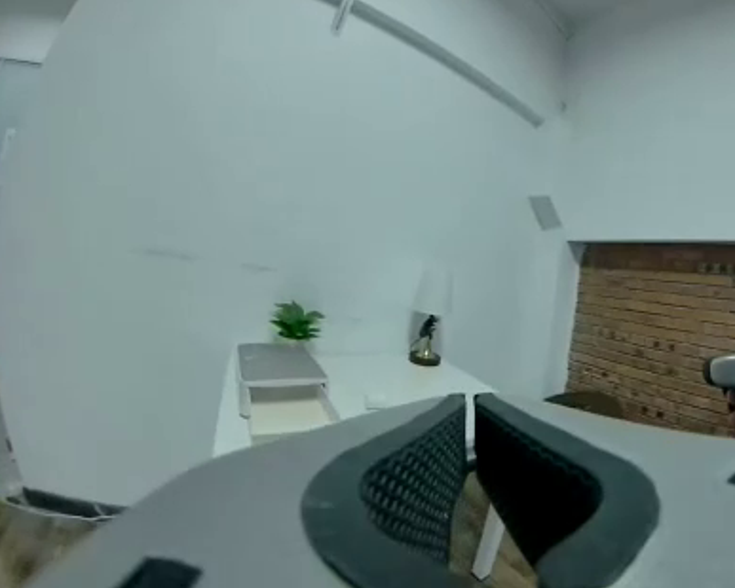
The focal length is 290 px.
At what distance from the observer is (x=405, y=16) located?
0.939m

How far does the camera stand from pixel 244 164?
0.938 m

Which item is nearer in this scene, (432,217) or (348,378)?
(348,378)

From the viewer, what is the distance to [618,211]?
106.8 centimetres

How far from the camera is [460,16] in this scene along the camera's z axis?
1.012 metres

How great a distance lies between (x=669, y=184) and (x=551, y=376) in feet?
4.202

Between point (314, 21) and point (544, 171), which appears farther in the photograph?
point (544, 171)

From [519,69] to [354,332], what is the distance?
1.696 m

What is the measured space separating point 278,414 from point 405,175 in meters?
0.964

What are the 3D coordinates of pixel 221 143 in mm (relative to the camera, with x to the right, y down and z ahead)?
(-518, -478, 901)

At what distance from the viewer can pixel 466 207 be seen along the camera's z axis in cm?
126.5

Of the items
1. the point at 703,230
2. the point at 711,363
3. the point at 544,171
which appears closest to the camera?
the point at 711,363

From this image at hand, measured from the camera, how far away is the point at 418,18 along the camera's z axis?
958 mm

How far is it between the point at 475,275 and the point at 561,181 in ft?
2.845

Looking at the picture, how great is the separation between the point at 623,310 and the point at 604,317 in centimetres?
12.5

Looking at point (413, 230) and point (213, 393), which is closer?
point (213, 393)

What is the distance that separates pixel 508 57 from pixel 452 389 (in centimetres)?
173.8

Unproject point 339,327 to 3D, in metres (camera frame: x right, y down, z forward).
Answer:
(-0.110, 0.127, 1.144)

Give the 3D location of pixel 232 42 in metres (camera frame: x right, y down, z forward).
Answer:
(-0.558, -0.854, 0.827)

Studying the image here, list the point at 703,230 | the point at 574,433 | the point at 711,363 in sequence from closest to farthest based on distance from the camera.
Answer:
the point at 574,433 < the point at 711,363 < the point at 703,230

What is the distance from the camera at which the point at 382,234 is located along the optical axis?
1.147 meters

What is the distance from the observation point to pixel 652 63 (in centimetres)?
75.2

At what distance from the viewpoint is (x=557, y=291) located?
138.7 centimetres
